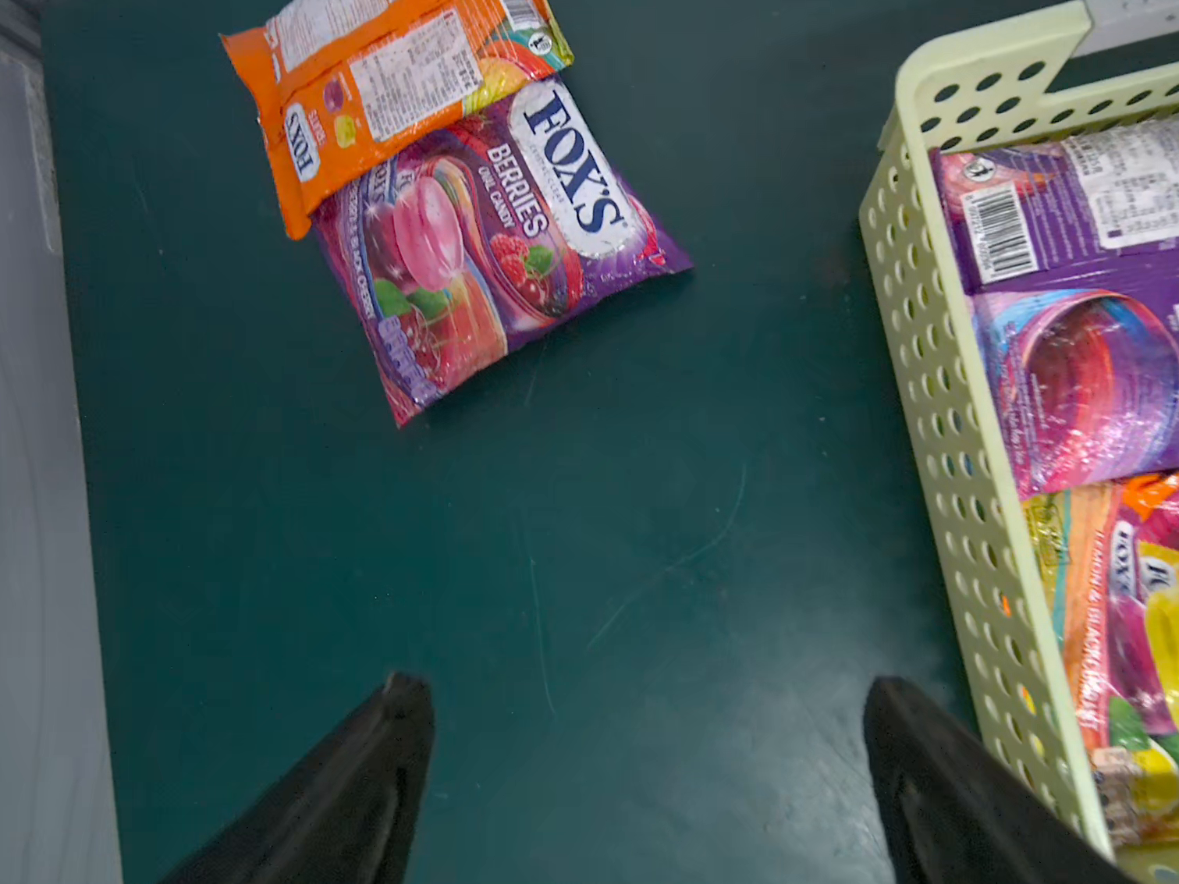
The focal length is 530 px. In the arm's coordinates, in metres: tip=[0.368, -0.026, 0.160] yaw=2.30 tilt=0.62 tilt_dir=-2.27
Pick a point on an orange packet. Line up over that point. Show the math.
Orange packet: pixel (393, 79)
Going straight down, the gripper lands at: (681, 579)
Gap right in the image ≈ -0.136 m
Gap up in the image ≈ 0.223 m
Image right, in the arm's axes = (cos(yaw), sin(yaw)) = (cos(2.30), sin(2.30)) = (-0.666, 0.746)
Image up, in the arm's axes = (-sin(yaw), cos(yaw)) = (-0.746, -0.666)
Move = gap right × image right + gap up × image up = -0.136 × (-0.666, 0.746) + 0.223 × (-0.746, -0.666) = (-0.076, -0.250) m
Target = tip + move = (0.368, -0.026) + (-0.076, -0.250) = (0.292, -0.276) m
Distance to move = √((-0.076)² + (-0.250)²) = 0.261 m
Lined up already (within 0.02 m)? 0.261 ≥ 0.02, so no
